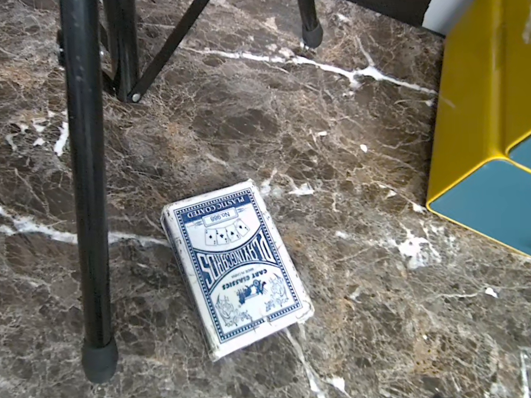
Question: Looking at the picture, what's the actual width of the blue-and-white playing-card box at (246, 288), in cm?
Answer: The physical width of the blue-and-white playing-card box at (246, 288) comes out to 6.5 centimeters.

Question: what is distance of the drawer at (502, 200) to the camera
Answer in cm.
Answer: From the viewpoint of this photo, the drawer at (502, 200) is 27.4 centimeters away.

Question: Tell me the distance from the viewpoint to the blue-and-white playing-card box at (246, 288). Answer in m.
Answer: The depth of the blue-and-white playing-card box at (246, 288) is 0.237 meters.

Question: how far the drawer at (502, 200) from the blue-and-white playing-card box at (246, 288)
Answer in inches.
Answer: A string stretched from the drawer at (502, 200) to the blue-and-white playing-card box at (246, 288) would measure 7.5 inches.

